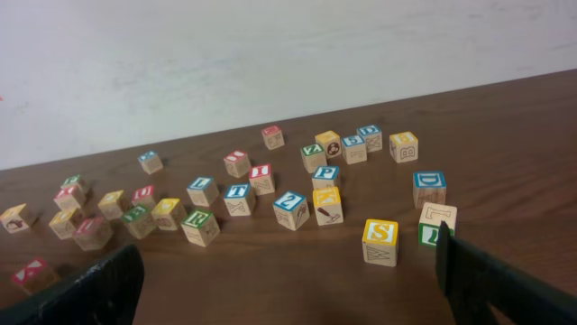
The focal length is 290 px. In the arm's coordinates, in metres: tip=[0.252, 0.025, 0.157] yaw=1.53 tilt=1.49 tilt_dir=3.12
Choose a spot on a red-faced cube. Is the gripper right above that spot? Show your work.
Red-faced cube: pixel (261, 180)
Spot straight below the gripper: below the image
Error right in the image ≈ -0.065 m
Error up in the image ≈ 0.274 m
Image right, in the arm's axes = (cos(yaw), sin(yaw)) = (cos(1.53), sin(1.53)) = (0.041, 0.999)
Image up, in the arm's axes = (-sin(yaw), cos(yaw)) = (-0.999, 0.041)
Move = error right × image right + error up × image up = -0.065 × (0.041, 0.999) + 0.274 × (-0.999, 0.041) = (-0.276, -0.054) m
Target = tip + move = (0.252, 0.025) + (-0.276, -0.054) = (-0.024, -0.029) m
Distance to move = √((-0.276)² + (-0.054)²) = 0.281 m
Lined up (within 0.02 m)? 0.281 ≥ 0.02, so no
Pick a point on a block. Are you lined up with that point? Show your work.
Block: pixel (381, 230)
Spot straight below the gripper: below the image
Error right in the image ≈ 0.062 m
Error up in the image ≈ 0.146 m
Image right, in the arm's axes = (cos(yaw), sin(yaw)) = (cos(1.53), sin(1.53)) = (0.041, 0.999)
Image up, in the arm's axes = (-sin(yaw), cos(yaw)) = (-0.999, 0.041)
Move = error right × image right + error up × image up = 0.062 × (0.041, 0.999) + 0.146 × (-0.999, 0.041) = (-0.143, 0.068) m
Target = tip + move = (0.252, 0.025) + (-0.143, 0.068) = (0.109, 0.093) m
Distance to move = √((-0.143)² + 0.068²) = 0.158 m
Lined up (within 0.02 m)? 0.158 ≥ 0.02, so no
